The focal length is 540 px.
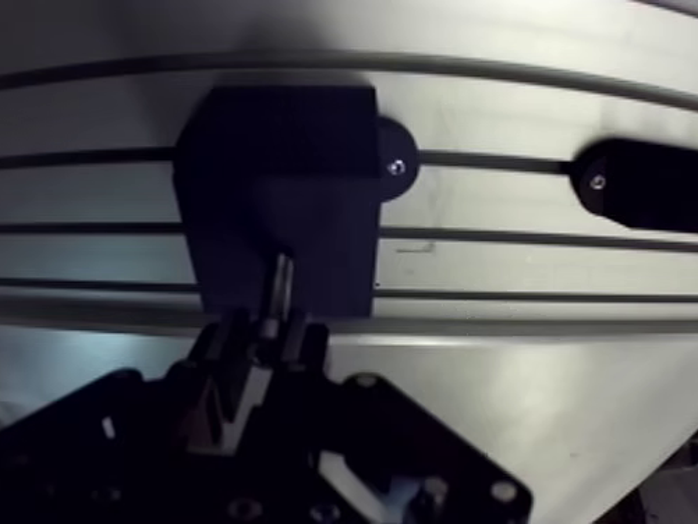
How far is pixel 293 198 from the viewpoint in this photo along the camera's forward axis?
0.614 ft

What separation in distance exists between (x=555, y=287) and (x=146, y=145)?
253 millimetres

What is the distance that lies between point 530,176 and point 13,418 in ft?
1.682

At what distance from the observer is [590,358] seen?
35.7cm

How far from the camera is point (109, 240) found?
0.969 feet

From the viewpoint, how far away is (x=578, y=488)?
543 mm

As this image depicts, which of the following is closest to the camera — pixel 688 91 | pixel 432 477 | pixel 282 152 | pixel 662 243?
pixel 432 477

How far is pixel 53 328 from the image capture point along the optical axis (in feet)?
1.099

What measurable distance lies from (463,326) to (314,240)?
17.5 centimetres

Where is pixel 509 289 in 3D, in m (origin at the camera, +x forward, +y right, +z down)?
(0.321, 0.099, 0.017)

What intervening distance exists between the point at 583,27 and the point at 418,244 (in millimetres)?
148

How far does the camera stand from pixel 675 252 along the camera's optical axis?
0.975ft

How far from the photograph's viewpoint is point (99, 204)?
276 mm

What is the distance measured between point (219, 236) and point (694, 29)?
0.761 feet

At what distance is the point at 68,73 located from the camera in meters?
0.222

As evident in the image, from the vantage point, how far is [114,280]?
32.7 centimetres

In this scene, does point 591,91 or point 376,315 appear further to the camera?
point 376,315

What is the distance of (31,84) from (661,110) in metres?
0.315

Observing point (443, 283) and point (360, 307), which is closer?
point (360, 307)

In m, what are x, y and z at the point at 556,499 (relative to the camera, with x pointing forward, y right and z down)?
(0.561, 0.249, 0.285)

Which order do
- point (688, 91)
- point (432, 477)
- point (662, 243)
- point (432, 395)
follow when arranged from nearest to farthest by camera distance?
point (432, 477) < point (688, 91) < point (662, 243) < point (432, 395)

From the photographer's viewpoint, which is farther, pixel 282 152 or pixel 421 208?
pixel 421 208

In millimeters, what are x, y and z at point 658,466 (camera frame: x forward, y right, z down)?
(511, 358, 236)
